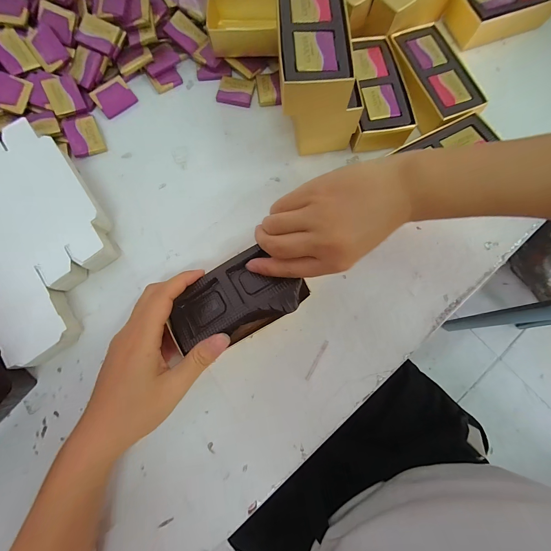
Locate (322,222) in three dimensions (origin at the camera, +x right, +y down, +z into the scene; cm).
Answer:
(3.1, -3.5, 17.6)

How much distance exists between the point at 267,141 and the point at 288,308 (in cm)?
18.9

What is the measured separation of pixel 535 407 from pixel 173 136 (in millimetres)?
1292

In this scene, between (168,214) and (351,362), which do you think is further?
(168,214)

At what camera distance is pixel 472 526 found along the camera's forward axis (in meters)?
0.187

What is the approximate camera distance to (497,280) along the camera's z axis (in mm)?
1020

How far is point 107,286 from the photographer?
0.261 metres

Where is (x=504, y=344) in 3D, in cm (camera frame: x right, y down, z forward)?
(78.6, 23.9, 93.3)

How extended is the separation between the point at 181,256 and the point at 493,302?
3.674 feet

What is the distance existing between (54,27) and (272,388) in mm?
434

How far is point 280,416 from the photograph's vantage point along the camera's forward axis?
9.38 inches

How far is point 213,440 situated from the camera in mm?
232

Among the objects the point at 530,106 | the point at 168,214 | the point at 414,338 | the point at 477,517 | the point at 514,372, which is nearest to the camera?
the point at 477,517

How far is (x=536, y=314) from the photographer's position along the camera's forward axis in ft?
2.157

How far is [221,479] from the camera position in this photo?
0.737 feet

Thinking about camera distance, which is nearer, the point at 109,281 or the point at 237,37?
the point at 109,281

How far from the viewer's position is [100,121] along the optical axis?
301 millimetres

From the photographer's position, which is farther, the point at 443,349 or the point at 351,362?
the point at 443,349

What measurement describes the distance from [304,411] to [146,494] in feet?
0.475

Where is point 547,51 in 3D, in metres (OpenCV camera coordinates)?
(0.325, -0.268, 0.325)

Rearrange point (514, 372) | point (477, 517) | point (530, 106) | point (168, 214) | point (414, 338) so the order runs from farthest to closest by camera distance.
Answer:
point (514, 372), point (530, 106), point (168, 214), point (414, 338), point (477, 517)

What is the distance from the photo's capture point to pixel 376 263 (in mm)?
268

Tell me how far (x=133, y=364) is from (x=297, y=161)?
241mm
